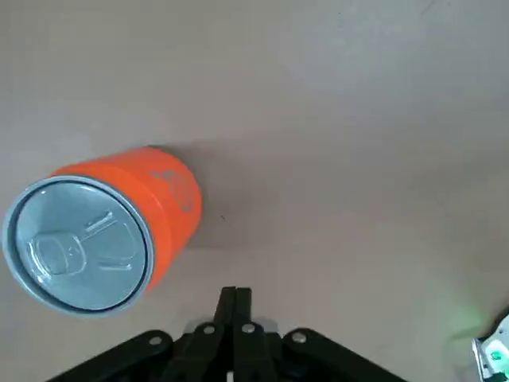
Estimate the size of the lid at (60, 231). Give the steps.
Physical size ~ 15.1 cm
Edges: (24, 196), (127, 298)
Size in pixels = sqrt((127 - 24)**2 + (298 - 196)**2) = 145 px
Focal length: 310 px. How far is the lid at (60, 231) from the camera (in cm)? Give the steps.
Distance from the camera = focal length * physical size / size in pixels = 310 * 15.1 / 145 = 32.3 cm
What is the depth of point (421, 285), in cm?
54.1
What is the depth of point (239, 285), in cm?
55.9
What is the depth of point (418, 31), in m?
0.448
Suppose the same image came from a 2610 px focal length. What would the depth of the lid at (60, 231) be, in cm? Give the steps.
Distance from the camera = focal length * physical size / size in pixels = 2610 * 15.1 / 145 = 271.8 cm
